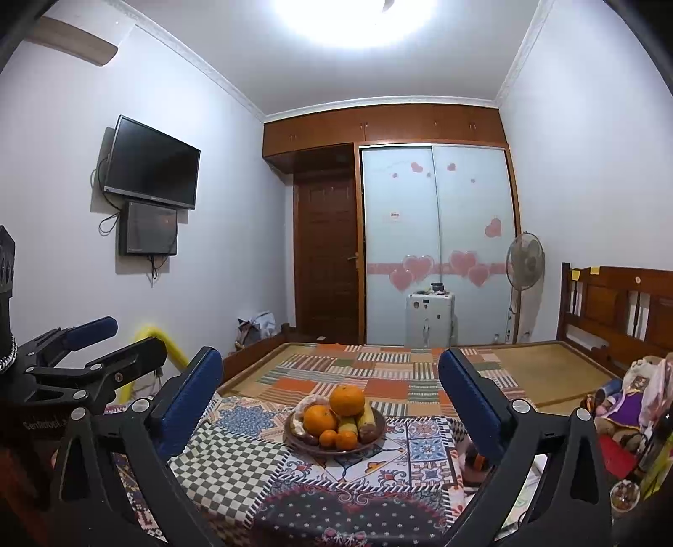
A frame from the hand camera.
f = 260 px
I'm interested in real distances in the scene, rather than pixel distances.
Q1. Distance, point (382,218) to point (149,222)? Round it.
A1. 189 centimetres

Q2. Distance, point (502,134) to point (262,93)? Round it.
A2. 242 centimetres

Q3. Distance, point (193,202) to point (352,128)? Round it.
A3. 169 centimetres

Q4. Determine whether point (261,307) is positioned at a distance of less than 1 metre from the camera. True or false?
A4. False

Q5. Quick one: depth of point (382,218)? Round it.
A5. 231 centimetres

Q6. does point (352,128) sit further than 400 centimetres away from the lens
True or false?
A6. False

